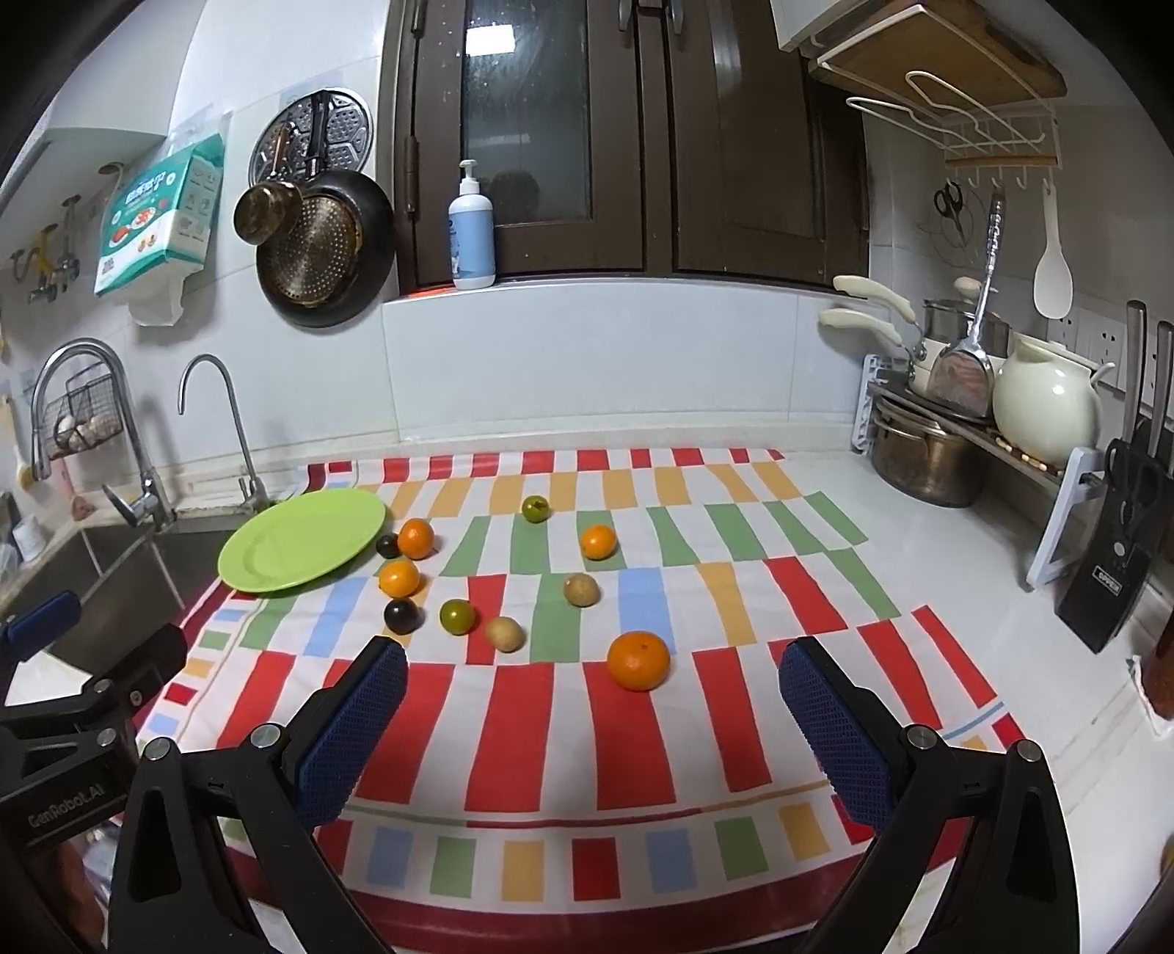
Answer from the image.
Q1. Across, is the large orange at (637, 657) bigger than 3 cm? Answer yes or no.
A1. Yes

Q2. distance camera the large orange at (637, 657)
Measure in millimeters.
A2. 278 mm

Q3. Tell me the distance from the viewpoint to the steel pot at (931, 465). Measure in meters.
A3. 0.486 m

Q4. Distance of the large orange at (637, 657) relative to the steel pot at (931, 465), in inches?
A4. 19.7 in

